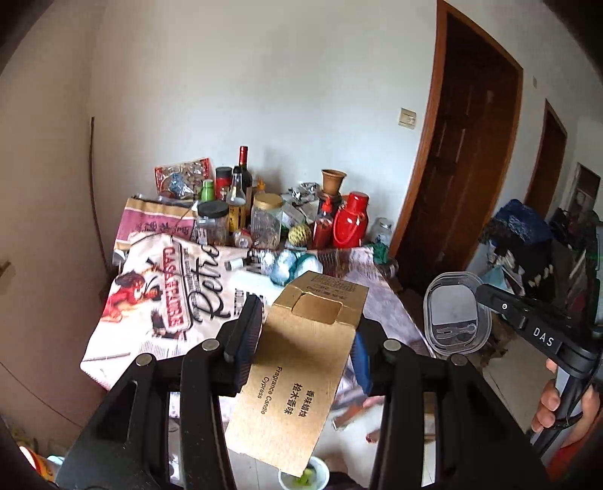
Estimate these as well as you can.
Seen from the camera, the held box @ (x=298, y=362) lies at a depth of 0.088 m.
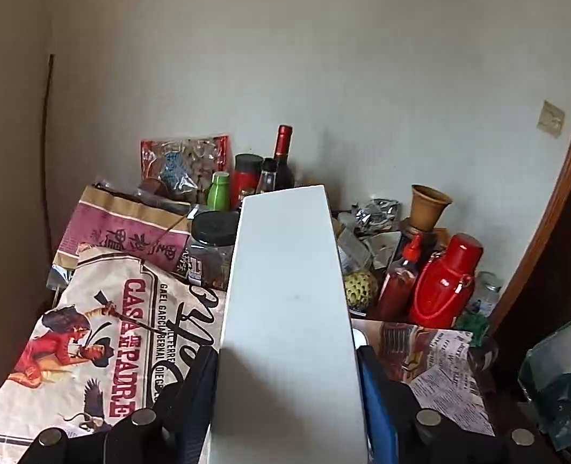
Seen from the camera, the newspaper-covered table @ (x=115, y=345) lies at a depth of 0.446 m.
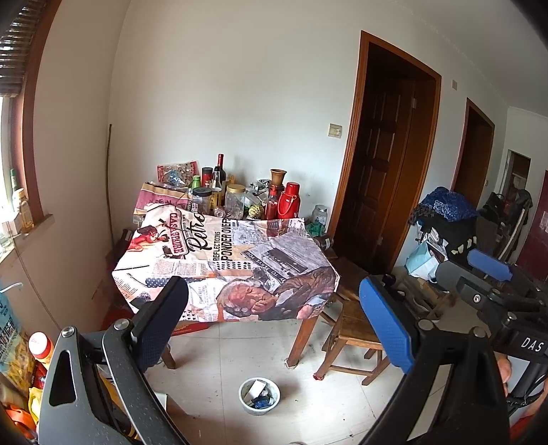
Seen from the camera, the worktop @ (x=311, y=258) lies at a depth of 0.826 m.
